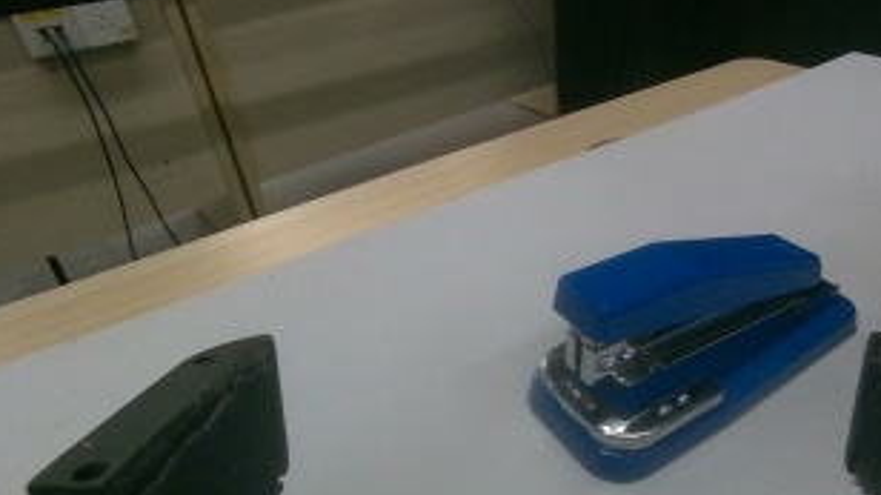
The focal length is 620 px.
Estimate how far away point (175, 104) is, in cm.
120.8
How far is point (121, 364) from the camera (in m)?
0.262
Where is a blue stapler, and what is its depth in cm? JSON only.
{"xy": [705, 316], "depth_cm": 20.5}
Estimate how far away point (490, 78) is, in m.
1.588
